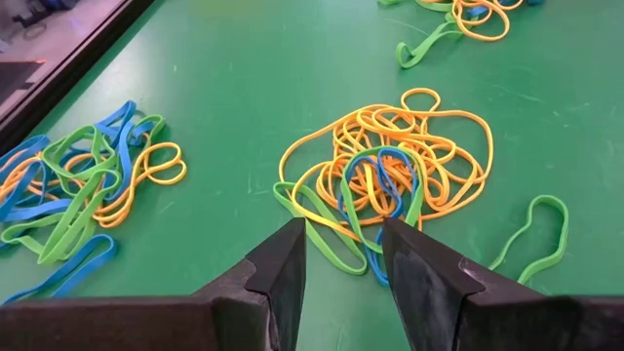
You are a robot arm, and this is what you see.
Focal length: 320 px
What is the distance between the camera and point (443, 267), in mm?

69 millimetres

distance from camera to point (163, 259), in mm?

206 millimetres

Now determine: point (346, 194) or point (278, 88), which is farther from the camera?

point (278, 88)

